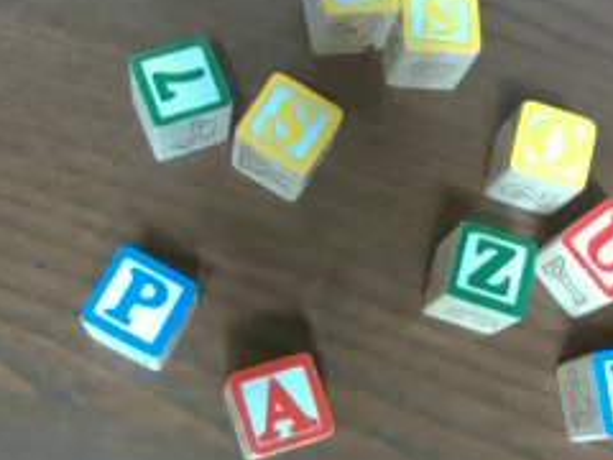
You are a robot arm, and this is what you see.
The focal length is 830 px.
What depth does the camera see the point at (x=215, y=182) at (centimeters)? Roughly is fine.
roughly 33 cm
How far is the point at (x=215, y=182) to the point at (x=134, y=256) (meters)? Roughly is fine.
roughly 0.06 m
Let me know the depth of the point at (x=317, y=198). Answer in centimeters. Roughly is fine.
roughly 33 cm
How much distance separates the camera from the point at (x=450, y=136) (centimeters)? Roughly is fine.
roughly 35 cm
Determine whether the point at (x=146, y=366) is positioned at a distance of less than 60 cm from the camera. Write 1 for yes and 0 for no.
1
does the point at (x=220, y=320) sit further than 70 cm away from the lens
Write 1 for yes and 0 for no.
0
